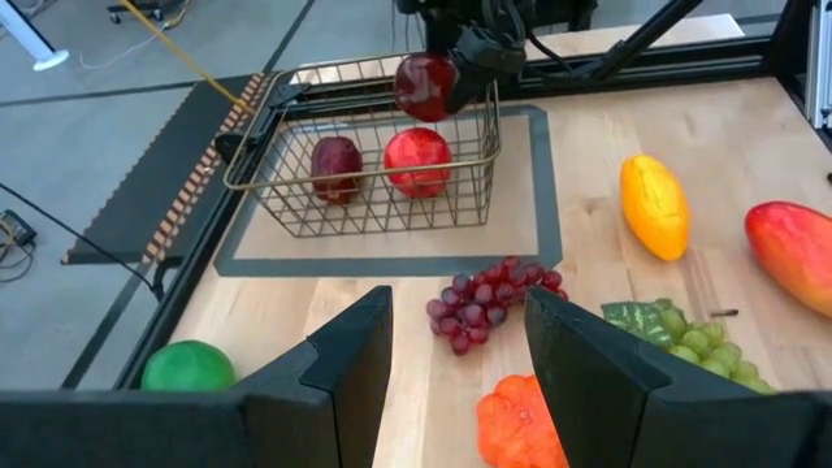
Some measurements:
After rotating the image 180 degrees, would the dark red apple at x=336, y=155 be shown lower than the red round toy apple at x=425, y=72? no
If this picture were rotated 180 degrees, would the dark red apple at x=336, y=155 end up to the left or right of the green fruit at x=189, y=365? left
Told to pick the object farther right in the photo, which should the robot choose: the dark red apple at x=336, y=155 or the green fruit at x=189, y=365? the dark red apple
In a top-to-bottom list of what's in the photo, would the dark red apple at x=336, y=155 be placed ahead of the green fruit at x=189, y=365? yes
